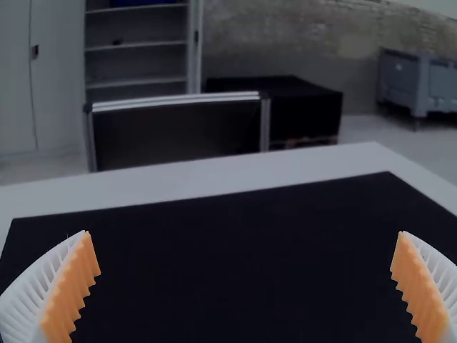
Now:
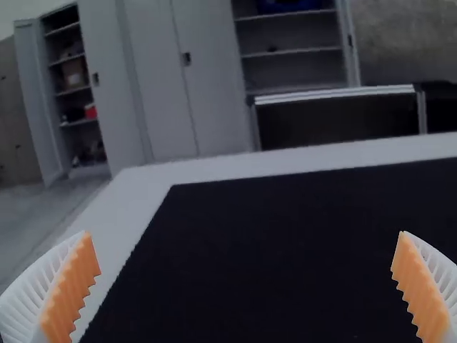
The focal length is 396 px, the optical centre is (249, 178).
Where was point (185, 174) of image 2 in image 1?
[25, 201]
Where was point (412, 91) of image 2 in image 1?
[257, 98]
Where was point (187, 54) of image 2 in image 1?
[36, 47]
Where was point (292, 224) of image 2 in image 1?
[132, 276]
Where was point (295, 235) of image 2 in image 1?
[136, 290]
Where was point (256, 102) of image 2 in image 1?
[94, 109]
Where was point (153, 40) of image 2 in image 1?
[9, 32]
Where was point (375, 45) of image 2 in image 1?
[223, 39]
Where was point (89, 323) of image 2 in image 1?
out of view
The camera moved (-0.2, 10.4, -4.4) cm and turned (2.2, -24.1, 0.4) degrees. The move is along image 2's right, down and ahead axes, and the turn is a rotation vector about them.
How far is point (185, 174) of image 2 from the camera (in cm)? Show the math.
Match in image 1: (25, 201)
Lens distortion: too large to triangulate
Depth by eye ≈ 100.6 cm
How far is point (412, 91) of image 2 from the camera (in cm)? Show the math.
Match in image 1: (257, 98)
Lens distortion: too large to triangulate
Depth by eye ≈ 155.1 cm
